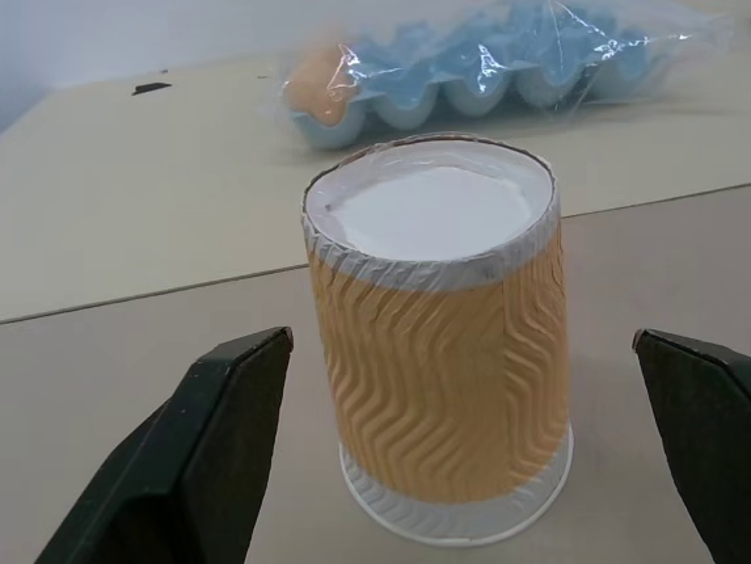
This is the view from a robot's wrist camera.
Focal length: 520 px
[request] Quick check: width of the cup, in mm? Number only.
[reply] 57
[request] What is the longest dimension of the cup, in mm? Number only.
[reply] 106
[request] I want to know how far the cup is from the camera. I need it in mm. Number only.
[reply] 107
